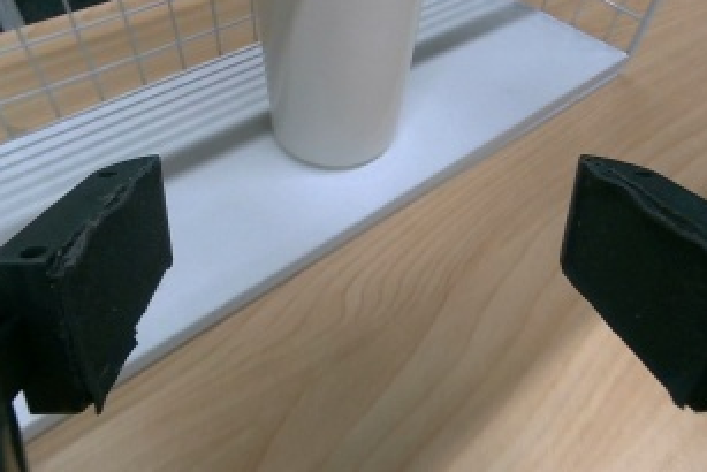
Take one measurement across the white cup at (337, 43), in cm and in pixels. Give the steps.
Physical size ≈ 6.2 cm
Opposite edges: (263, 43), (413, 43)
Size in the image = 413 - 263 = 150 px
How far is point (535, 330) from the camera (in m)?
0.210
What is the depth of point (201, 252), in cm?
21.6
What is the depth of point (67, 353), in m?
0.069
